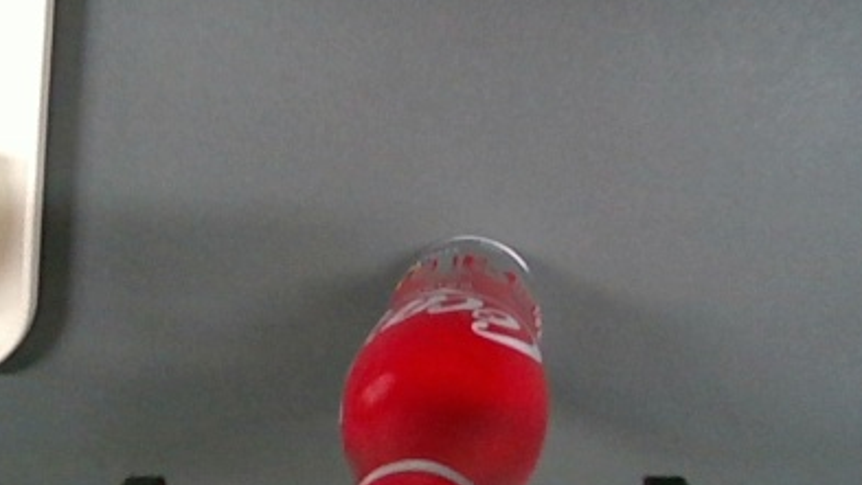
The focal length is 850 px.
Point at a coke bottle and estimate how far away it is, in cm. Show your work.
Pixel: (446, 380)
Opposite edges: (342, 442), (537, 459)
Apparent span = √((537 - 342)² + (459 - 442)²) = 196 px
True span ≈ 4.4 cm
Depth = focal length · true span / apparent span = 850 · 4.4 / 196 = 19.1 cm
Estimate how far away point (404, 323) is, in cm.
20.8
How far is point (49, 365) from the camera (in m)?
0.327
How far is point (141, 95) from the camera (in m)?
0.311
